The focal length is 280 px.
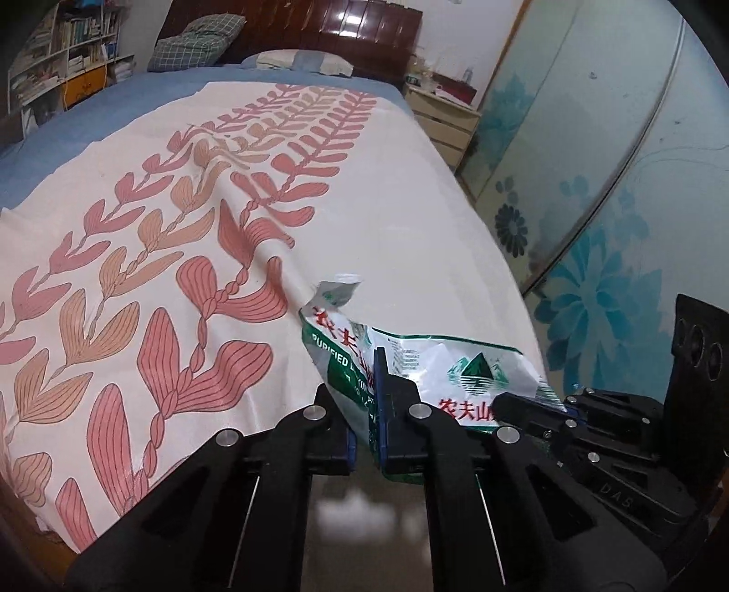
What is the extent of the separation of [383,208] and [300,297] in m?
0.186

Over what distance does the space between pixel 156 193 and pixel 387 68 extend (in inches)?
67.30

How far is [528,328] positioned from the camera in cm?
27.0

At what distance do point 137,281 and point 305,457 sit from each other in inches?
8.15

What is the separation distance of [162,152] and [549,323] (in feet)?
4.128

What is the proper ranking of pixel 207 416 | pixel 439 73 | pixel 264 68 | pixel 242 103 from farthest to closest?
pixel 439 73, pixel 264 68, pixel 242 103, pixel 207 416

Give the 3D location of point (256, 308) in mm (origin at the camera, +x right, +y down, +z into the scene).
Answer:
(-71, 10, 177)

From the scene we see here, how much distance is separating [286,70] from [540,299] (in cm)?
161.4

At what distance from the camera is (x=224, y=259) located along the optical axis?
0.692 feet

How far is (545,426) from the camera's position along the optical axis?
108 mm

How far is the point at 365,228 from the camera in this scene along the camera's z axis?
0.283 m

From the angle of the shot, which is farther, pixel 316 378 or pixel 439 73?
pixel 439 73

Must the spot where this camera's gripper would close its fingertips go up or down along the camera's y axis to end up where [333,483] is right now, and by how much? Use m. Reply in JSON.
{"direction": "down", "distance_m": 0.057}

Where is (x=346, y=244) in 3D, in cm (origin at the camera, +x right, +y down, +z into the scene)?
(-1.5, -4.4, 25.7)

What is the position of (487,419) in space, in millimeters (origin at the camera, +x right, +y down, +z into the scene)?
(66, 67, 127)

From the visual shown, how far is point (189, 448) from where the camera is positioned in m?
0.100

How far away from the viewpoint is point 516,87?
44.87 inches

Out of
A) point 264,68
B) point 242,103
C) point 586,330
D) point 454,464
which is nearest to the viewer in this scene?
point 454,464

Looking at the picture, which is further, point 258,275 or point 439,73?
point 439,73

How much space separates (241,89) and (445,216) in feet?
2.638

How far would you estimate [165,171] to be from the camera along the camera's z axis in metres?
0.298

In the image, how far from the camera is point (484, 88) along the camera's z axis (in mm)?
1493

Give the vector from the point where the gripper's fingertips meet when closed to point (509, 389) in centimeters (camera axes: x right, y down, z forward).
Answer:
(8.3, 2.1, 0.7)

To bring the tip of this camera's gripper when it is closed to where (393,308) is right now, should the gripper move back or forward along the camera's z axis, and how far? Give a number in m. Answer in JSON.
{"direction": "forward", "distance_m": 0.081}

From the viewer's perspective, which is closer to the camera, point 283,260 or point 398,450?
point 398,450

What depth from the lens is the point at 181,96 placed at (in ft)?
1.925

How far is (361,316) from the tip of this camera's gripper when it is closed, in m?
0.070
